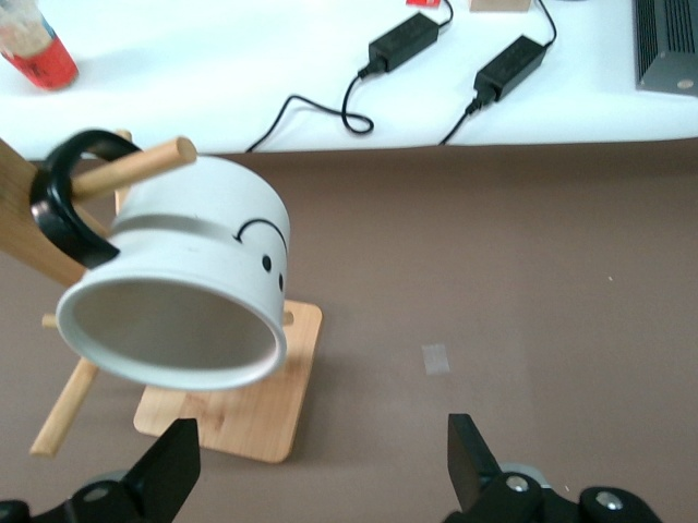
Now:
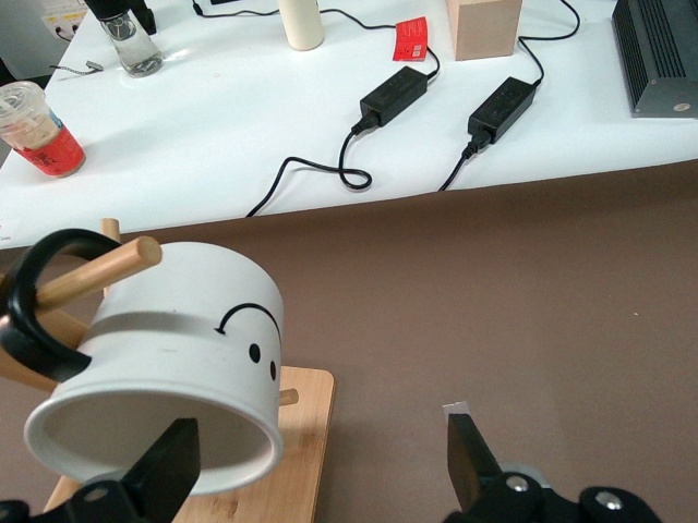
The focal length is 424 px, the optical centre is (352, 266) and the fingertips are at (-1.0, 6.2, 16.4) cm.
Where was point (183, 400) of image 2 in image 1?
[203, 293]
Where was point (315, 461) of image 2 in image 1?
[299, 387]
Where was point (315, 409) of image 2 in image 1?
[302, 340]
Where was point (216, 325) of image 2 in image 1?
[234, 233]
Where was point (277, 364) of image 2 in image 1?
[284, 278]
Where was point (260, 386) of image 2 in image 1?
[270, 291]
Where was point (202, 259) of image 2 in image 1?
[221, 174]
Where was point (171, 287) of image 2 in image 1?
[193, 195]
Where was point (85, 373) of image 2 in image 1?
[114, 262]
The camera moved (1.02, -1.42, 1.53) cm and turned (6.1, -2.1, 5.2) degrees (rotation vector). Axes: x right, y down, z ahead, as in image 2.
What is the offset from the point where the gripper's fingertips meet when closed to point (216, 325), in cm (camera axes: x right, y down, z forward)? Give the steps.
Same point in image 1: (234, 233)
Lens distortion: small
With the camera's turn undone = (234, 233) rotated by (-6.1, 2.1, -5.2) degrees = (250, 288)
Parallax in y = 288 − 325 = -37 px
Pixels from centre = 288 − 266 = 22 px
Depth = (focal length × move down − pixels from centre × move ahead) ÷ parallax = (424 × (-1.42) − 22 × 1.53) ÷ (-37) = (-602.08 − 33.66) ÷ (-37) = -635.74 ÷ (-37) = 17.2 cm
Right of the camera = (x − centre x) × depth ÷ focal length = (216 − 352) × 17.2 ÷ 424 = -5.5 cm
Down from the camera = (y − centre y) × depth ÷ focal length = (325 − 266) × 17.2 ÷ 424 = 2.4 cm
From the fingertips = (right, down, depth) − fingertips = (-5.5, 2.4, 17.2) − (-1.0, 6.2, 16.4) = (-4.5, -3.8, 0.8) cm
Would closing now pinch that exact spot? no
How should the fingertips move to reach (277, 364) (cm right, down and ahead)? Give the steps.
Same point in image 1: (284, 278)
Lens distortion: small
With the camera's turn undone = (284, 278) rotated by (-6.1, 2.1, -5.2) degrees = (303, 329)
Parallax in y = 329 − 364 = -35 px
Pixels from centre = 329 − 266 = 63 px
Depth = (focal length × move down − pixels from centre × move ahead) ÷ parallax = (424 × (-1.42) − 63 × 1.53) ÷ (-35) = (-602.08 − 96.39) ÷ (-35) = -698.47 ÷ (-35) = 20.0 cm
Right of the camera = (x − centre x) × depth ÷ focal length = (277 − 352) × 20.0 ÷ 424 = -3.5 cm
Down from the camera = (y − centre y) × depth ÷ focal length = (364 − 266) × 20.0 ÷ 424 = 4.6 cm
From the fingertips = (right, down, depth) − fingertips = (-3.5, 4.6, 20.0) − (-1.0, 6.2, 16.4) = (-2.5, -1.6, 3.6) cm
Would closing now pinch that exact spot? no
